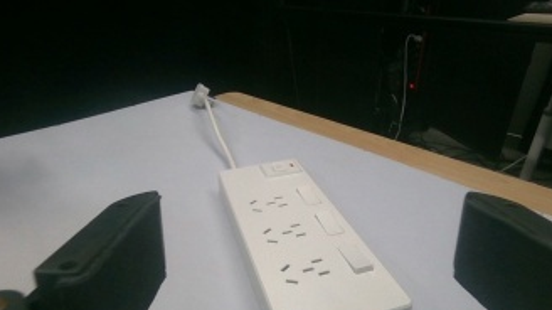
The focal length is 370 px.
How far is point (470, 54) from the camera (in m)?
1.794
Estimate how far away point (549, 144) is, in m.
1.420
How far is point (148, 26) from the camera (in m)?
0.771
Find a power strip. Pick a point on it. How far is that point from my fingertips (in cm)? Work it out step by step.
Where the fingertips would meet: pixel (297, 208), depth ≈ 11.2 cm
Power strip: pixel (335, 300), depth ≈ 22.6 cm
Forward = object depth − fingertip depth = 22.6 − 11.2 = 11.4 cm
Right of the fingertips ≈ 3.2 cm
Down from the fingertips ≈ 6.4 cm
Distance = √(forward² + right² + down²) = √(11.4² + 3.2² + 6.4²) = 13.5 cm
